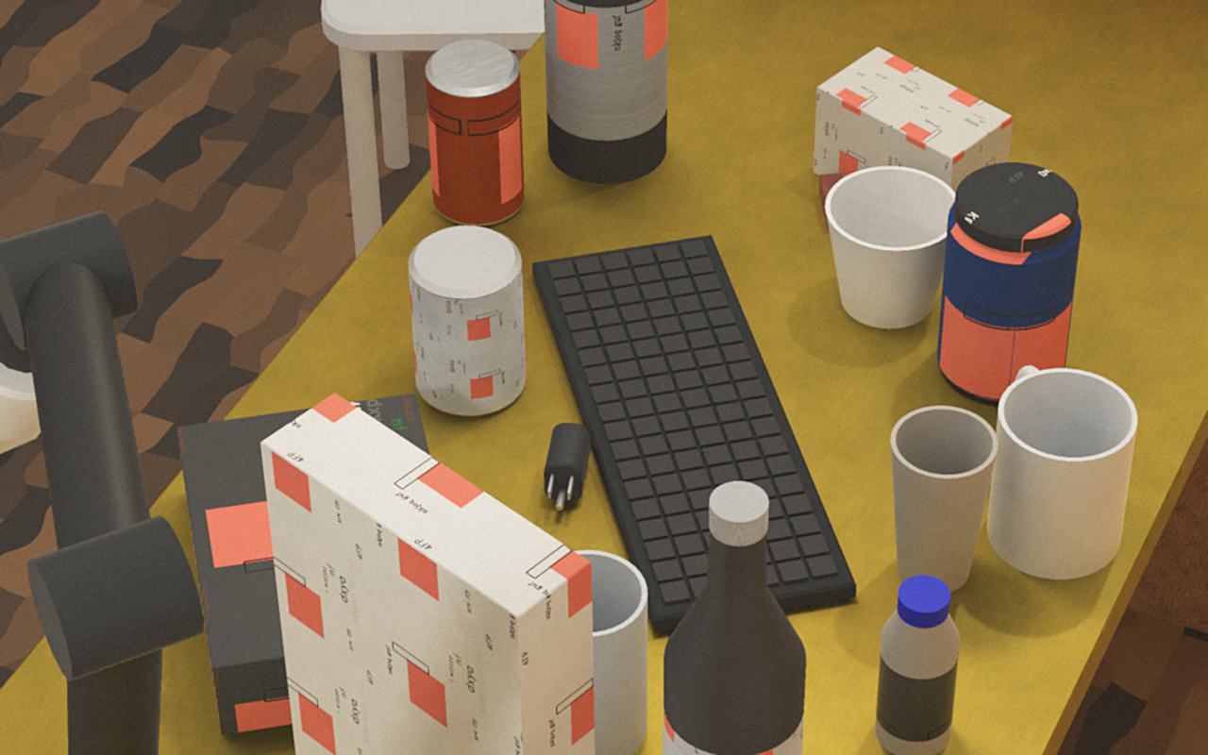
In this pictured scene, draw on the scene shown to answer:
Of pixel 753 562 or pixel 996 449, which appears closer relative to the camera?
pixel 753 562

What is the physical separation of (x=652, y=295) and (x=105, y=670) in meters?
0.90

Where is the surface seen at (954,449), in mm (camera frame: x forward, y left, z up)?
(1929, -218, -45)

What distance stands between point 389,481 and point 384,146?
1.88 m

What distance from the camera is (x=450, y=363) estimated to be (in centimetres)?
204.0

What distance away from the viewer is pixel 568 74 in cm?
220.7

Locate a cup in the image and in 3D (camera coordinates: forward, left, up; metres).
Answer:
(889, 243), at (2.170, -0.199, 0.094)

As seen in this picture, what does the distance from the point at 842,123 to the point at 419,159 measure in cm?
131.0

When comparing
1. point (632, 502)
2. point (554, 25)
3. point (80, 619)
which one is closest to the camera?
point (80, 619)

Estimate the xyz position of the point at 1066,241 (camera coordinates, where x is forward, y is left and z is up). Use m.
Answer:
(2.005, -0.299, 0.088)

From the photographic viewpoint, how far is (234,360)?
3219mm

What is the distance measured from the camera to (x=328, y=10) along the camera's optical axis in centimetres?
288.8

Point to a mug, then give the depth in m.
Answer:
(1055, 494), 1.907 m

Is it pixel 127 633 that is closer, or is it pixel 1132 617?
pixel 127 633

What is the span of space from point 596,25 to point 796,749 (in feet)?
2.22

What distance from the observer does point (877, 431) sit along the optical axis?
2059 millimetres

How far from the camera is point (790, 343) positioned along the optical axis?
6.979 ft

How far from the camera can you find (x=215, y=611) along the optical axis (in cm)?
185.8

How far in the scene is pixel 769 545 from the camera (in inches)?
77.04
